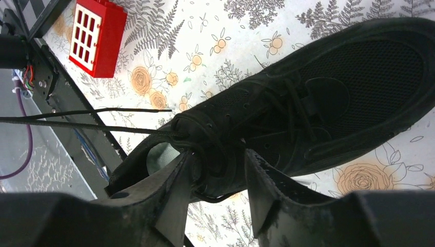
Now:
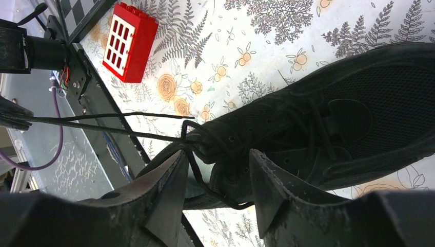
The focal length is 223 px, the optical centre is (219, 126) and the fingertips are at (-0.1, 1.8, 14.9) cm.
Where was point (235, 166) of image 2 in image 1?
[218, 157]
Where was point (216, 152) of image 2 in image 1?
[194, 141]
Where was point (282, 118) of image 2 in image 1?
[259, 102]
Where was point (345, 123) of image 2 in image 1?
[323, 102]
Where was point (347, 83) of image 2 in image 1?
[323, 61]
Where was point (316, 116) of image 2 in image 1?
[294, 97]
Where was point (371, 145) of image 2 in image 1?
[350, 123]
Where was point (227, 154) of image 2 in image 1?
[206, 143]
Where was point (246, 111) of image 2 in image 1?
[222, 98]
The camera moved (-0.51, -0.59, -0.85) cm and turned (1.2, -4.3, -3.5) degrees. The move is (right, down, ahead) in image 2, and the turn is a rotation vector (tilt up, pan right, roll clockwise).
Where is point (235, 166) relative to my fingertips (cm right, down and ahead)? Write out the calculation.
Match in image 1: (218, 157)
Lens distortion: small
Without the rotation = (218, 157) rotated by (-1.2, 4.3, 3.5) degrees = (233, 162)
Parallax in y = 162 − 166 = -4 px, too small to triangulate
Depth ≈ 16.3 cm
Right of the camera = (x − centre x) × depth ÷ focal length = (235 − 219) × 16.3 ÷ 223 = 1.2 cm
Down from the camera = (y − centre y) × depth ÷ focal length = (166 − 126) × 16.3 ÷ 223 = 2.9 cm
Offset = (right, down, depth) − fingertips = (1.2, 2.9, 16.3) − (-0.1, 1.8, 14.9) = (1.3, 1.1, 1.4) cm
Between the fingers? no
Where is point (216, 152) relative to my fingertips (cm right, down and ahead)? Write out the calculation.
Match in image 1: (194, 141)
Lens distortion: small
Without the rotation = (194, 141) rotated by (-1.2, 4.3, 3.5) degrees = (210, 145)
Parallax in y = 145 − 152 = -7 px, too small to triangulate
Depth ≈ 16.3 cm
Right of the camera = (x − centre x) × depth ÷ focal length = (216 − 219) × 16.3 ÷ 223 = -0.2 cm
Down from the camera = (y − centre y) × depth ÷ focal length = (152 − 126) × 16.3 ÷ 223 = 1.9 cm
Offset = (right, down, depth) − fingertips = (-0.2, 1.9, 16.3) − (-0.1, 1.8, 14.9) = (-0.1, 0.1, 1.4) cm
Between the fingers? maybe
